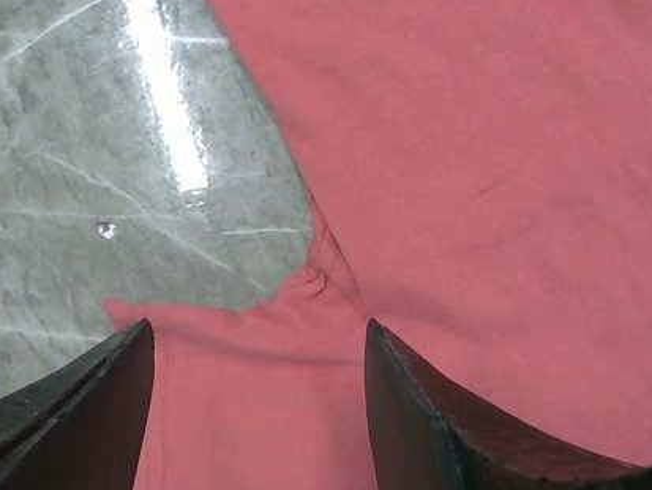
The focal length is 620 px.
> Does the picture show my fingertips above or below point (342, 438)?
Above.
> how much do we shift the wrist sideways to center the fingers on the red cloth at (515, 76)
Right: 9.2 centimetres.
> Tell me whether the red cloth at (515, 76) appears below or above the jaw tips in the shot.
Above.
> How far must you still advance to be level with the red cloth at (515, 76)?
11.7 centimetres.
